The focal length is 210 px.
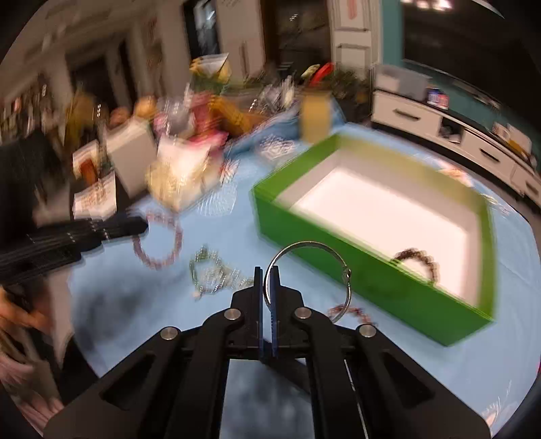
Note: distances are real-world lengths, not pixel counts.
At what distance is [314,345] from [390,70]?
1893mm

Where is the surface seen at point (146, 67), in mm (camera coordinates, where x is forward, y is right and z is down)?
(2812, -2460, -3098)

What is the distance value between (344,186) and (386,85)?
5.347 ft

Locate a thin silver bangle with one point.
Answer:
[308, 245]

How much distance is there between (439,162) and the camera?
1.194ft

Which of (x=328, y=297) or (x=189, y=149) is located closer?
(x=328, y=297)

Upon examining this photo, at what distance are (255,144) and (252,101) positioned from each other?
19.5 centimetres

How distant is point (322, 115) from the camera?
39.0 cm

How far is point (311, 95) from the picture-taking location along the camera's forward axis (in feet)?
1.19

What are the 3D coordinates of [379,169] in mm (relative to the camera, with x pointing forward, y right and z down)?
(295, 181, -82)

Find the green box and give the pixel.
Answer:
[338, 250]

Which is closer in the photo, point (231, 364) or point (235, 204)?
point (231, 364)

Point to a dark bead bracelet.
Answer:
(421,258)

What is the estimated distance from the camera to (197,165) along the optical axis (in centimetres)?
30.4

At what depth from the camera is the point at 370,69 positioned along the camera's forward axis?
4.621 ft

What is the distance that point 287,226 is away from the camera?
0.21 m

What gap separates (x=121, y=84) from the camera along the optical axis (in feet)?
10.14

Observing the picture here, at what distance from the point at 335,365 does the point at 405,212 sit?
293 millimetres

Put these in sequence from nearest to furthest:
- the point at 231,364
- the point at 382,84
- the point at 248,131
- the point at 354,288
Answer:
the point at 231,364 < the point at 354,288 < the point at 248,131 < the point at 382,84

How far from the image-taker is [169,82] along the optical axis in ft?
8.86
